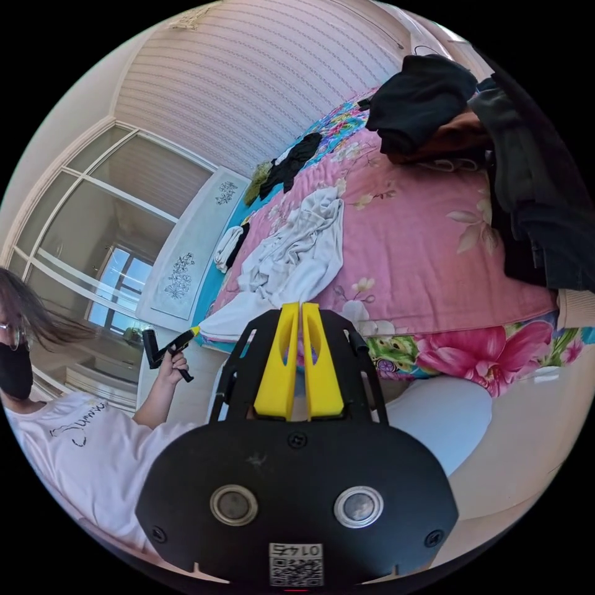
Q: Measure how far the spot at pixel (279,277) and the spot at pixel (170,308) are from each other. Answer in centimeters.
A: 107.3 cm.
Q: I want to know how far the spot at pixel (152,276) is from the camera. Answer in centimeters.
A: 101.7 cm.
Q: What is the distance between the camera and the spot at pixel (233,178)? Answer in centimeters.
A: 152.0 cm.
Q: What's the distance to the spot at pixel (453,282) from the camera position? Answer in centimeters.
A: 17.3 cm.
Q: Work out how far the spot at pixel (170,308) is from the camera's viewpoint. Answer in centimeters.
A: 106.7 cm.
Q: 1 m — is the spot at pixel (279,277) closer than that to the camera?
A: Yes.
